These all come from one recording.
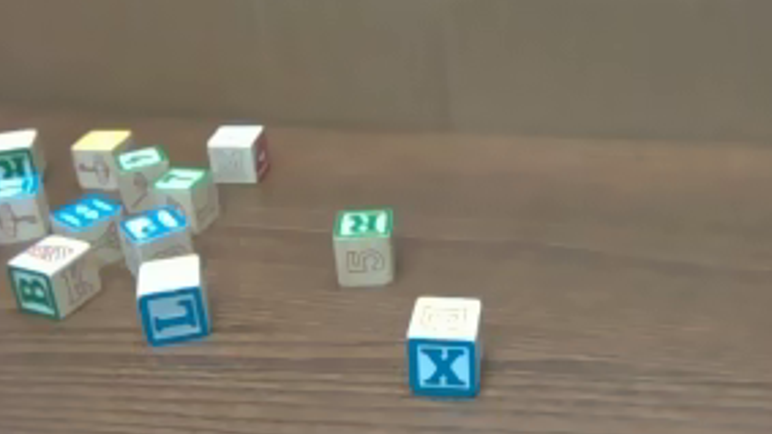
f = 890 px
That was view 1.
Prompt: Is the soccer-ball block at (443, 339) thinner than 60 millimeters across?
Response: Yes.

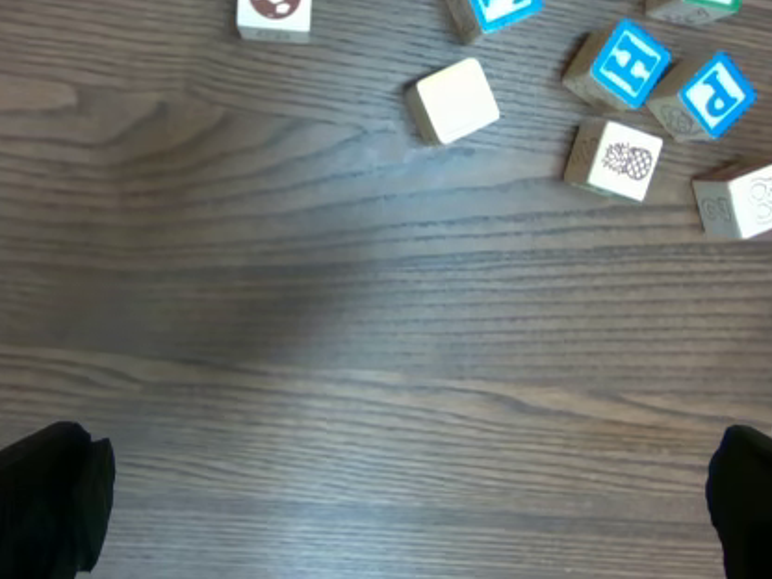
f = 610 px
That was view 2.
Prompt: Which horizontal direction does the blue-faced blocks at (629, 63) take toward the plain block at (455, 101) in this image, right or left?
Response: left

